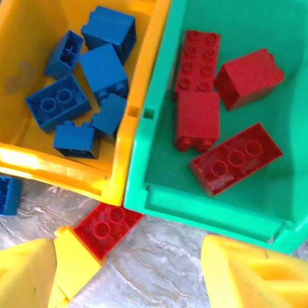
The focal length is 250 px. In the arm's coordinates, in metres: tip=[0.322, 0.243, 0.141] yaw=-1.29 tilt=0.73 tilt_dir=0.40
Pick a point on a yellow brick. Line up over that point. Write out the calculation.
Yellow brick: at (74, 260)
Spot straight below the gripper: (144, 236)
Gap right in the picture ≈ -0.050 m
Gap up in the picture ≈ -0.015 m
Picture right, in the arm's axes = (cos(yaw), sin(yaw)) = (cos(-1.29), sin(-1.29)) = (0.277, -0.961)
Picture up, in the arm's axes = (-sin(yaw), cos(yaw)) = (0.961, 0.277)
Move = gap right × picture right + gap up × picture up = -0.050 × (0.277, -0.961) + (-0.015) × (0.961, 0.277) = (-0.028, 0.044) m
Goal = tip + move = (0.322, 0.243) + (-0.028, 0.044) = (0.294, 0.287) m
Distance to move = √((-0.028)² + 0.044²) = 0.052 m
Lined up to begin with (within 0.02 m)? 0.052 ≥ 0.02, so no
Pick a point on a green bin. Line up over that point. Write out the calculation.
Green bin: at (208, 205)
Spot straight below the gripper: (144, 236)
Gap right in the picture ≈ 0.045 m
Gap up in the picture ≈ 0.020 m
Picture right, in the arm's axes = (cos(yaw), sin(yaw)) = (cos(-1.29), sin(-1.29)) = (0.277, -0.961)
Picture up, in the arm's axes = (-sin(yaw), cos(yaw)) = (0.961, 0.277)
Move = gap right × picture right + gap up × picture up = 0.045 × (0.277, -0.961) + 0.020 × (0.961, 0.277) = (0.032, -0.038) m
Goal = tip + move = (0.322, 0.243) + (0.032, -0.038) = (0.354, 0.205) m
Distance to move = √(0.032² + (-0.038)²) = 0.050 m
Lined up to begin with (within 0.02 m)? 0.050 ≥ 0.02, so no
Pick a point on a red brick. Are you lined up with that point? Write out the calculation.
Red brick: at (108, 228)
Spot straight below the gripper: (144, 236)
Gap right in the picture ≈ -0.026 m
Gap up in the picture ≈ 0.007 m
Picture right, in the arm's axes = (cos(yaw), sin(yaw)) = (cos(-1.29), sin(-1.29)) = (0.277, -0.961)
Picture up, in the arm's axes = (-sin(yaw), cos(yaw)) = (0.961, 0.277)
Move = gap right × picture right + gap up × picture up = -0.026 × (0.277, -0.961) + 0.007 × (0.961, 0.277) = (0.000, 0.027) m
Goal = tip + move = (0.322, 0.243) + (0.000, 0.027) = (0.322, 0.270) m
Distance to move = √(0.000² + 0.027²) = 0.027 m
Lined up (within 0.02 m)? 0.027 ≥ 0.02, so no
